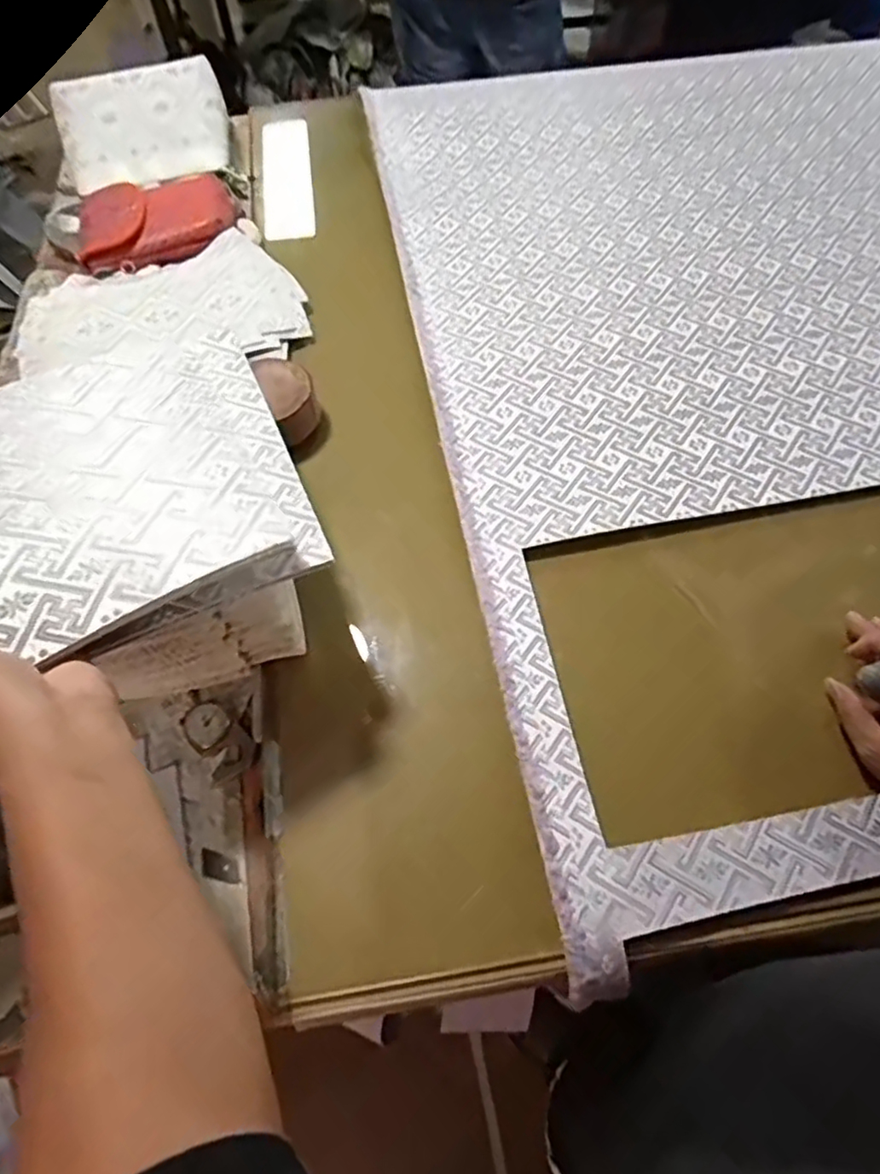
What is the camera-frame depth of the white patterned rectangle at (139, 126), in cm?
86.9
